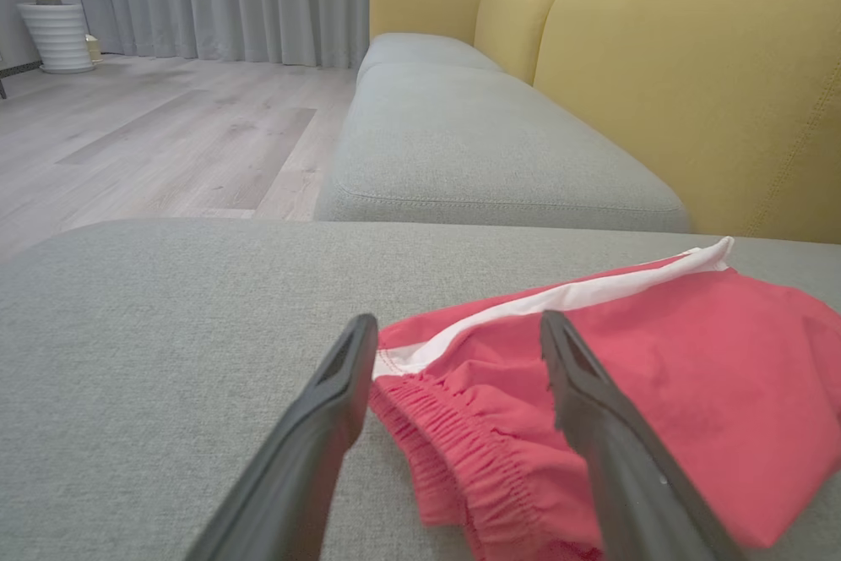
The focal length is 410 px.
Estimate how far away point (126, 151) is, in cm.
144.4
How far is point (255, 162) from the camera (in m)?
1.474
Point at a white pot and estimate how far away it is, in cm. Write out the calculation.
Pixel: (56, 27)
Opposite edges: (34, 41), (85, 30)
Size in pixels = √((85 - 34)² + (41 - 30)²) = 52 px
Real size ≈ 28.5 cm
Depth = focal length · real size / size in pixels = 410 · 28.5 / 52 = 224.7 cm
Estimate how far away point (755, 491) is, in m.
0.162
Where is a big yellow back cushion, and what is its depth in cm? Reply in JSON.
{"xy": [788, 84], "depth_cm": 51.6}
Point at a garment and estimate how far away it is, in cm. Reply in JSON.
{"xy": [739, 362], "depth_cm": 22.2}
